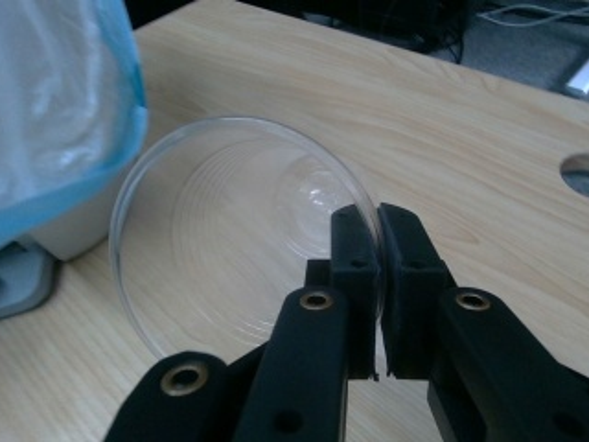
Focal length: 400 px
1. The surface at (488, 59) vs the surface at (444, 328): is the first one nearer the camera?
Nope.
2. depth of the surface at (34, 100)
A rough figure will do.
0.20m.
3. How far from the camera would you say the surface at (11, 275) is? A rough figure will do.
0.27m.
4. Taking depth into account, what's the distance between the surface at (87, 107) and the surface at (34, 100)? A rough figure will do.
0.02m.
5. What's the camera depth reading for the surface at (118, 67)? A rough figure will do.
0.24m.
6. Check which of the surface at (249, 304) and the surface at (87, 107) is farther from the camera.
The surface at (87, 107).
